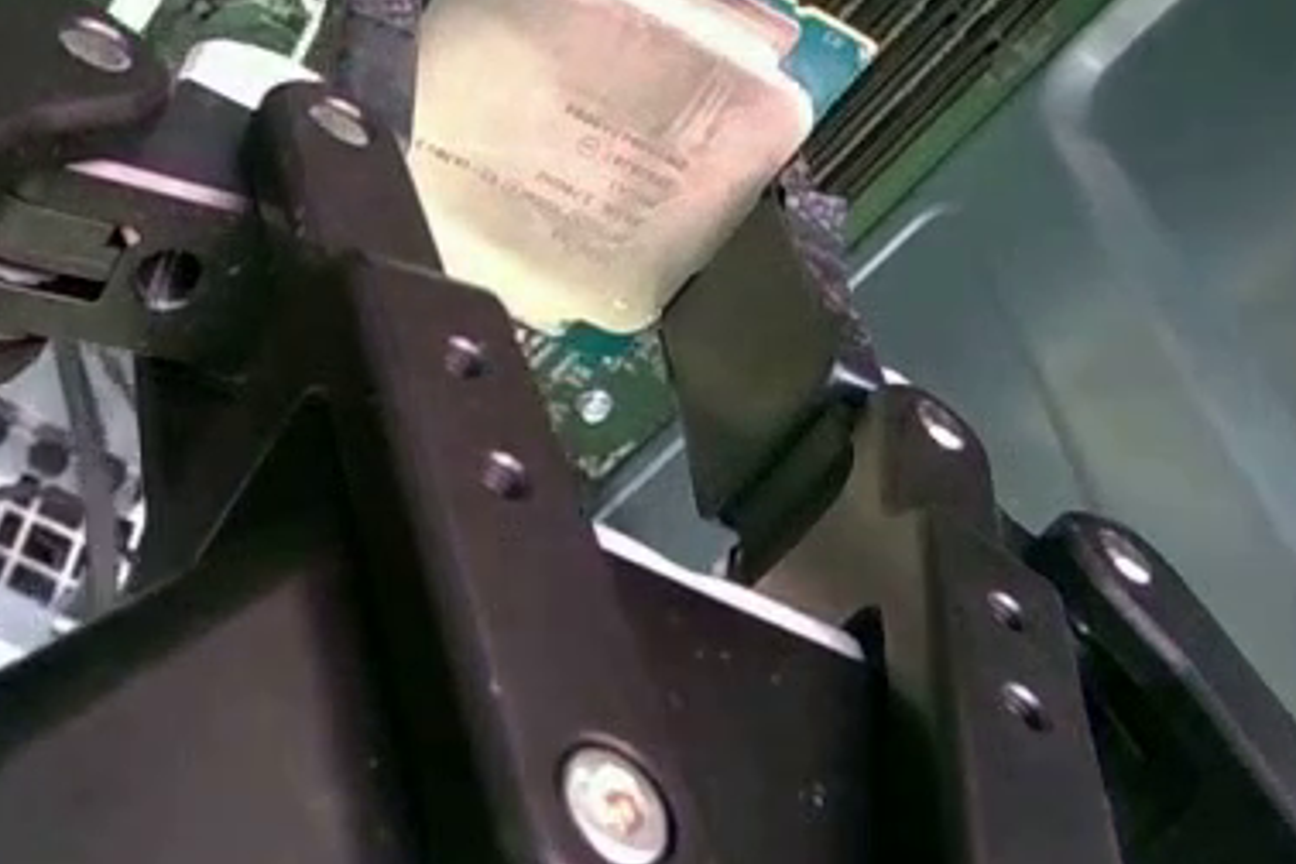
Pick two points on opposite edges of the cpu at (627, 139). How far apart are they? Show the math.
True size ≈ 4.2 cm
Edge pixels: (417, 19), (747, 209)
Apparent size = sqrt((747 - 417)^2 + (209 - 19)^2) = 381 px
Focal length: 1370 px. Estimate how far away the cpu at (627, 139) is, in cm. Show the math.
Depth = focal length * true size / apparent size = 1370 * 4.2 / 381 = 15.1 cm
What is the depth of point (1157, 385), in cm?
19.9
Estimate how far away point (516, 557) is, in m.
0.07
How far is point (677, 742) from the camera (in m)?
0.07
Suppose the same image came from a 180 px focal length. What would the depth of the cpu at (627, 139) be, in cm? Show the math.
Depth = focal length * true size / apparent size = 180 * 4.2 / 381 = 2.0 cm
